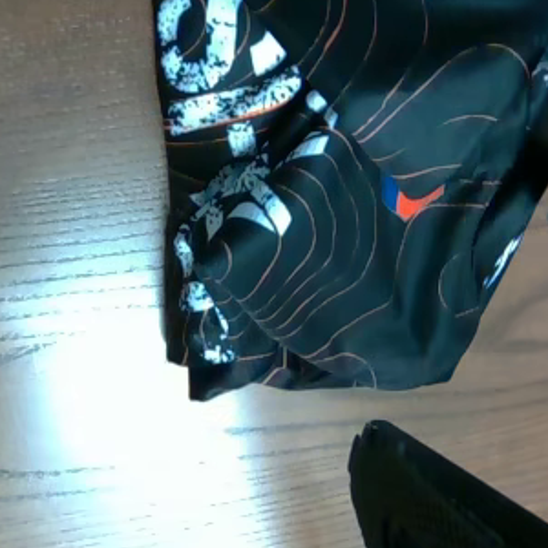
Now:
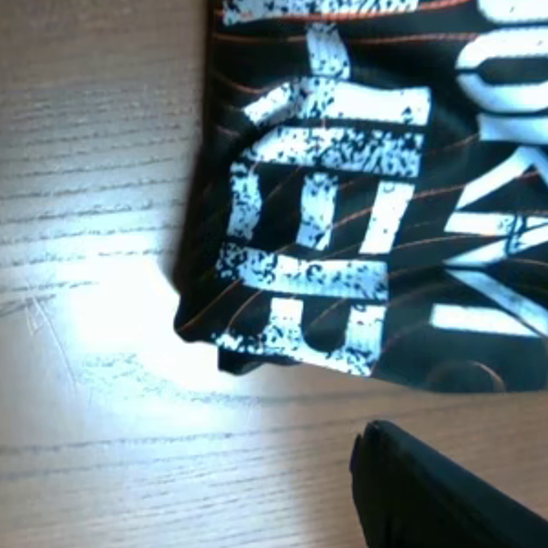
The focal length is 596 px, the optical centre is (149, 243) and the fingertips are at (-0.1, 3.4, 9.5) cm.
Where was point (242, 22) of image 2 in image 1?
[184, 133]
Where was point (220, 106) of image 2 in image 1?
[177, 194]
